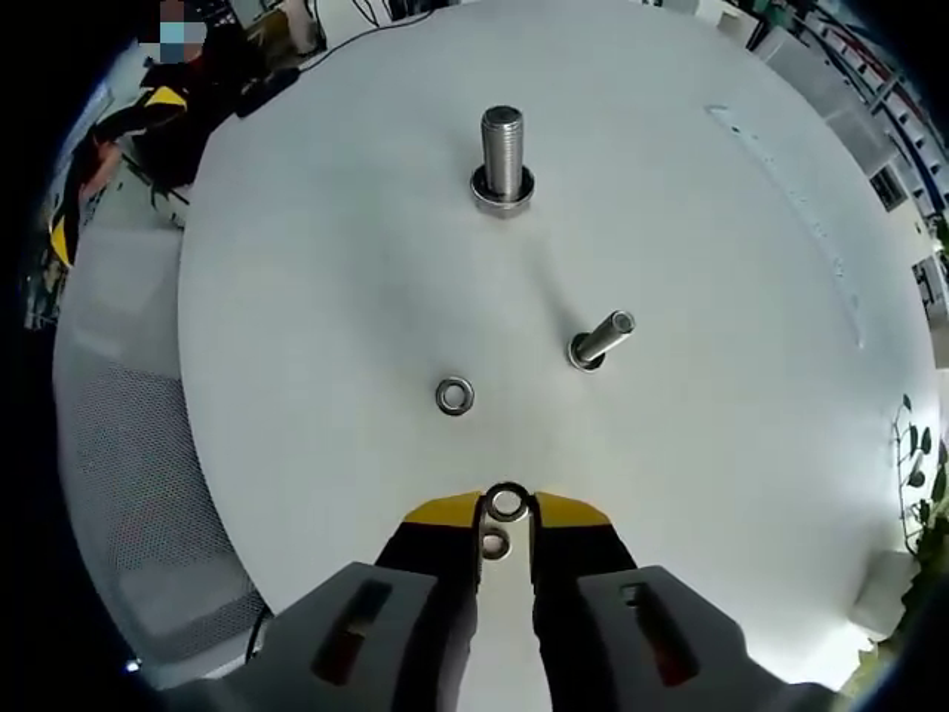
the small steel washer at (x=452, y=381) est. width (cm)	1.9
